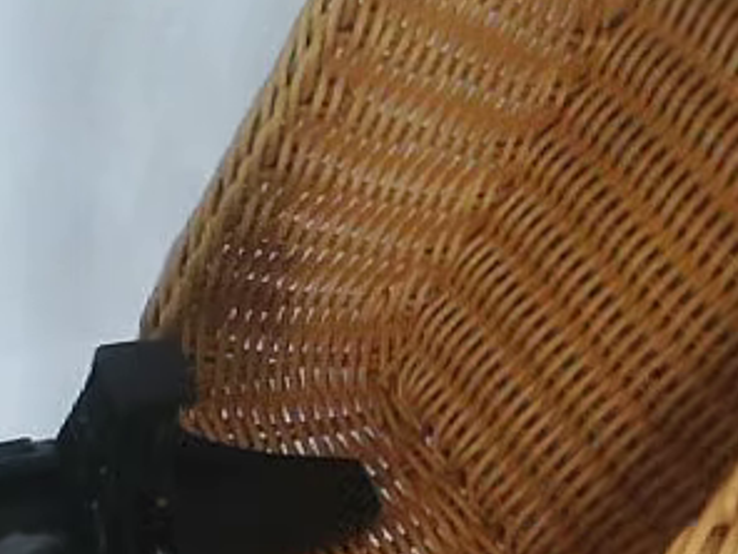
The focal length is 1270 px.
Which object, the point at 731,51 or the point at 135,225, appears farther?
the point at 135,225

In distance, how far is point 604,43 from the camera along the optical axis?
1.185ft

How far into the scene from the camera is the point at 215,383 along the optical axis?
14.80 inches

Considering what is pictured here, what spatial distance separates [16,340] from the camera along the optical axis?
61.4 centimetres

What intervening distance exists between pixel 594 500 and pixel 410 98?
4.89 inches

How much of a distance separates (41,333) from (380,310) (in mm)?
250

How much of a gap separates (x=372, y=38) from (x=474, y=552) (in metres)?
0.150

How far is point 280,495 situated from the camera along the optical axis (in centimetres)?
34.4

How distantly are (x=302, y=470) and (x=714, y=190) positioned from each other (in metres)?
0.134

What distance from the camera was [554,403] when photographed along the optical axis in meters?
0.368

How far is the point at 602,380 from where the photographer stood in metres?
0.356

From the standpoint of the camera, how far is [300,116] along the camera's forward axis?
342mm

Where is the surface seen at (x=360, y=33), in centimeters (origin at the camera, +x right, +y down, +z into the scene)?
(-0.2, -6.3, 33.5)

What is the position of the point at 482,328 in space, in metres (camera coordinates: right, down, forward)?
(0.035, 0.016, 0.391)

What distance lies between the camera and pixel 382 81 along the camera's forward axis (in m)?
0.348

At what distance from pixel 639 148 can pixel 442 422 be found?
0.109 metres

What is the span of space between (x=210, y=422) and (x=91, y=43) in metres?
0.256

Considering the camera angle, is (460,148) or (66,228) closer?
(460,148)

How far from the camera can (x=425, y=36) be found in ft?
1.133

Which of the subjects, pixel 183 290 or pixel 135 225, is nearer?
pixel 183 290

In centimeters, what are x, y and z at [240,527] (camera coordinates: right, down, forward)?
(-3.2, 6.5, 33.4)
